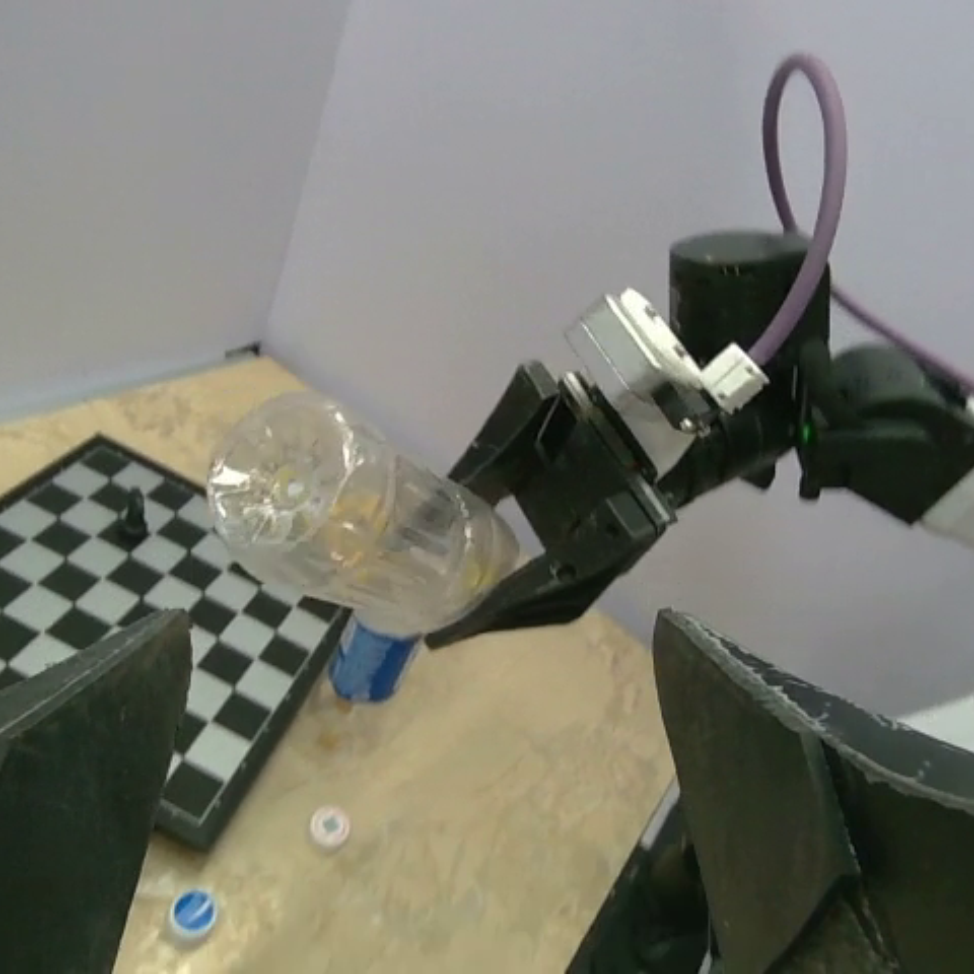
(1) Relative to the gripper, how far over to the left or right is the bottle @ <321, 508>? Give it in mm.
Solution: Left: 36 mm
